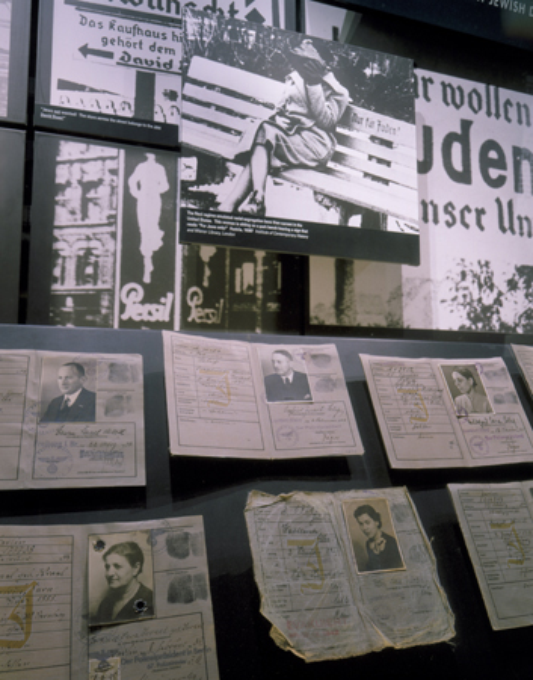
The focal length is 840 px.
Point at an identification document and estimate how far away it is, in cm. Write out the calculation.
Pixel: (346, 573)
Edge pixels: (246, 523), (452, 623)
Span in the image = sqrt((452 - 246)^2 + (623 - 523)^2) = 229 px
Actual span: about 24.2 cm
Depth = focal length * actual span / span in the image = 840 * 24.2 / 229 = 88.8 cm
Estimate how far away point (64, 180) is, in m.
1.188
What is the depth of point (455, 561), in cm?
93.4
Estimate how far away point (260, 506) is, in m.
0.908
